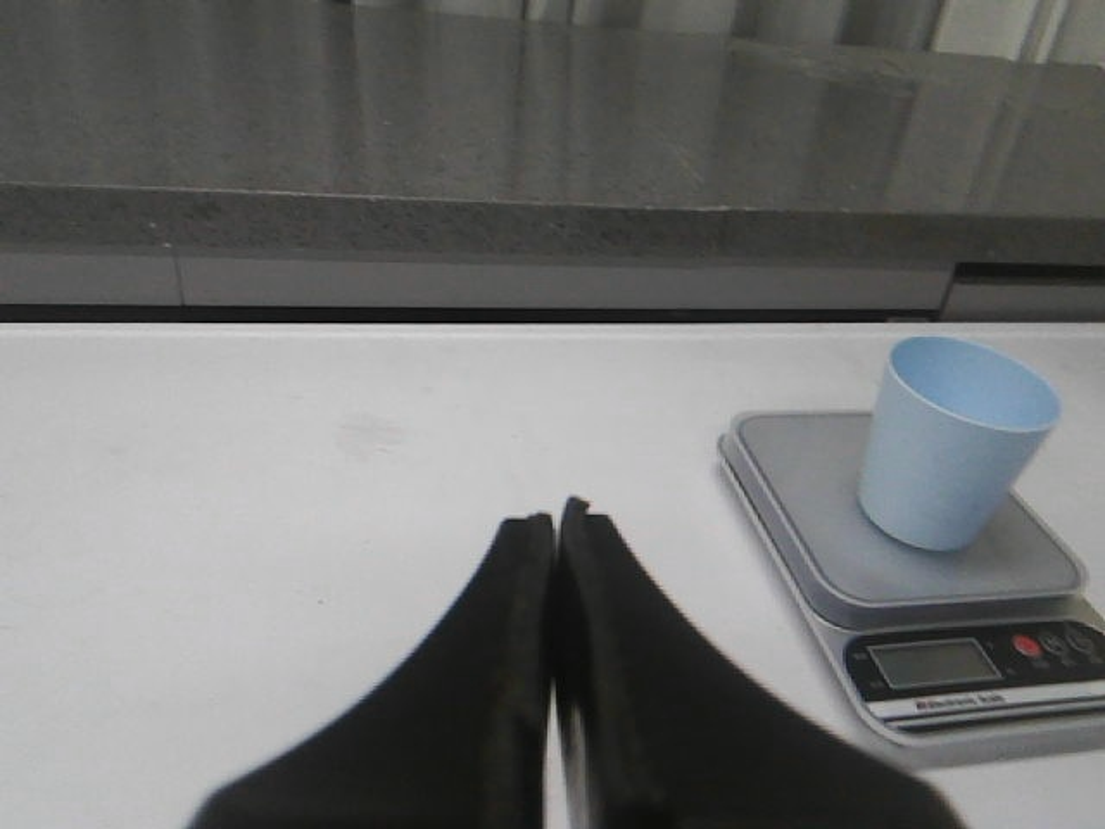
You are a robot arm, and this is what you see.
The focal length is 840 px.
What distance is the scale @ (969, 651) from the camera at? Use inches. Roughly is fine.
About 15 in.
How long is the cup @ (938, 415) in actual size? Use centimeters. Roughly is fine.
I'd put the cup @ (938, 415) at 10 cm.
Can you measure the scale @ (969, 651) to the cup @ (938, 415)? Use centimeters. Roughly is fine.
approx 11 cm
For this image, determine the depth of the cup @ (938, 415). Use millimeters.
368 mm from the camera.
